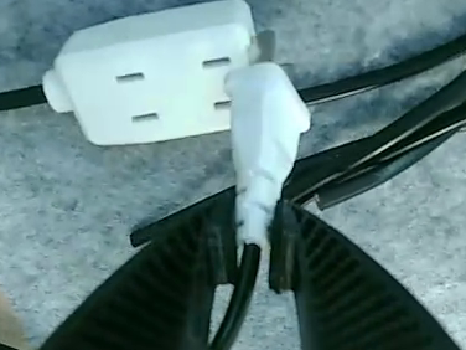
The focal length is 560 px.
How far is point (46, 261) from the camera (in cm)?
20.5
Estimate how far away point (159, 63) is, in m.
0.140
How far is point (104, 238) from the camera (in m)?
0.199
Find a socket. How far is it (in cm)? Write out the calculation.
Pixel: (155, 72)
Endpoints: (46, 95), (255, 59)
Apparent span = sqrt((255 - 46)**2 + (95 - 59)**2) = 212 px
True span ~ 5.8 cm
Depth = focal length * true span / apparent span = 560 * 5.8 / 212 = 15.3 cm
